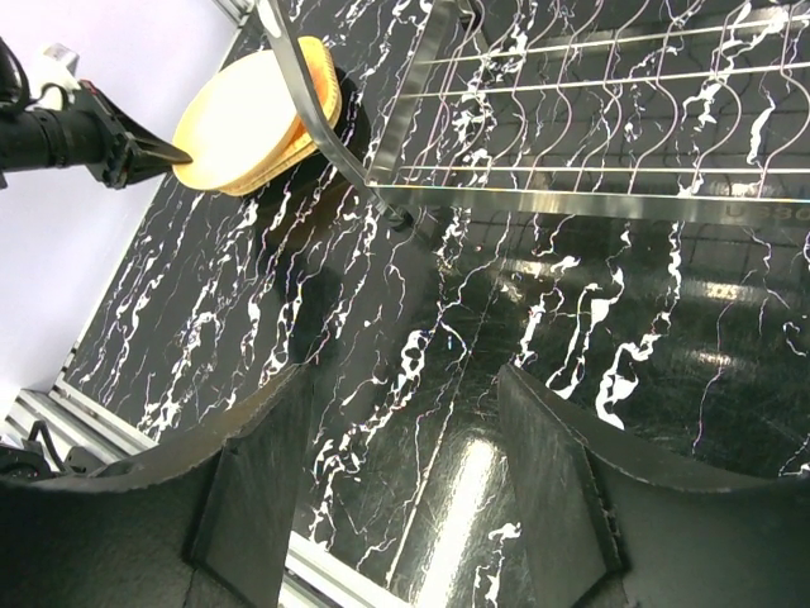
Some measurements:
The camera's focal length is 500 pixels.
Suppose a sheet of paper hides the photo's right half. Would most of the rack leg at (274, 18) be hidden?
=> No
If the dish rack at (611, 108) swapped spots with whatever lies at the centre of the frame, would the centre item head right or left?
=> Right
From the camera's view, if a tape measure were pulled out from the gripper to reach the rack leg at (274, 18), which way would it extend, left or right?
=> Left
